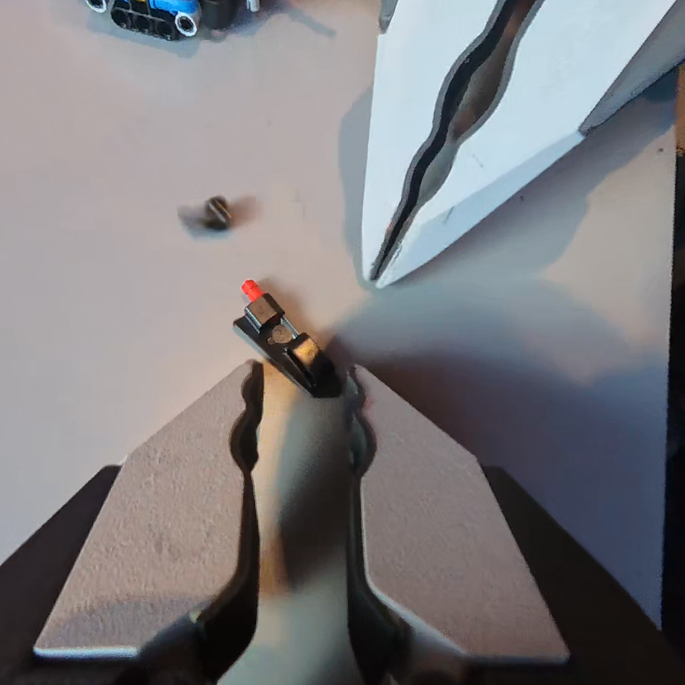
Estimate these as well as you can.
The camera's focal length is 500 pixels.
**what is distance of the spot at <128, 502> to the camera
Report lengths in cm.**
8.0 cm.

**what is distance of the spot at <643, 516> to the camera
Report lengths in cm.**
15.8 cm.

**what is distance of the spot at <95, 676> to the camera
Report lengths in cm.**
5.3 cm.

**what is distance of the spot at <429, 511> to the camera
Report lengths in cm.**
8.2 cm.

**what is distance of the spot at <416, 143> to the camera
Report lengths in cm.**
14.9 cm.

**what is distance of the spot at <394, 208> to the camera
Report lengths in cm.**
15.5 cm.

